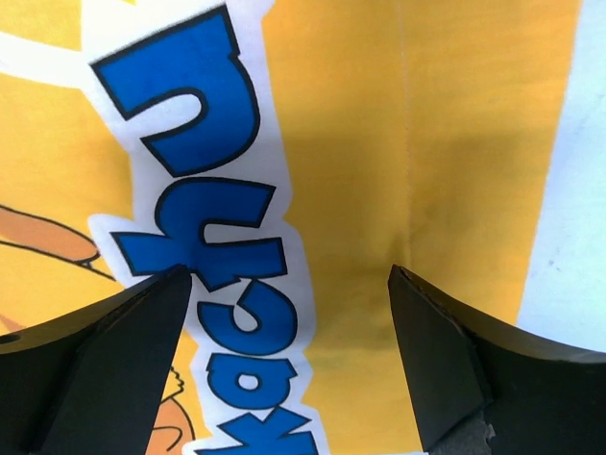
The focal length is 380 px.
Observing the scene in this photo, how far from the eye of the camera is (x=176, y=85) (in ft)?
0.38

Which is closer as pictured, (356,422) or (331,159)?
(331,159)

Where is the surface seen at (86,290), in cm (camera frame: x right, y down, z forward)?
(-9.4, 2.7, 16.3)

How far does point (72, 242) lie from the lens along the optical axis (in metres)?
0.15

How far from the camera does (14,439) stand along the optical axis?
0.209 feet

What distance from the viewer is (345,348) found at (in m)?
0.18

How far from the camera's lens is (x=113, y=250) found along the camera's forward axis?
151 millimetres

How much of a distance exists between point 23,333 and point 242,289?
86 mm

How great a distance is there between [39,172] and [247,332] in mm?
104

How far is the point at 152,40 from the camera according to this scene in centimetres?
11.0

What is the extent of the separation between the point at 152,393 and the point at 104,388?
3.1cm

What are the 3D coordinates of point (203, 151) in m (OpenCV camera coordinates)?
(-0.034, -0.026, 0.127)

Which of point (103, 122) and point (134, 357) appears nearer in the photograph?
point (134, 357)

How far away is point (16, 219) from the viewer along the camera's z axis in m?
0.14

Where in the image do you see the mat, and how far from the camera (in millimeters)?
(343,189), 133 millimeters

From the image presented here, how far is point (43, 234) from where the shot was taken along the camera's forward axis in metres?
0.15

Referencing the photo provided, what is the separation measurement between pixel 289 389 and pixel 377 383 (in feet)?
0.15

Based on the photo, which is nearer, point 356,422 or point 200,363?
point 200,363
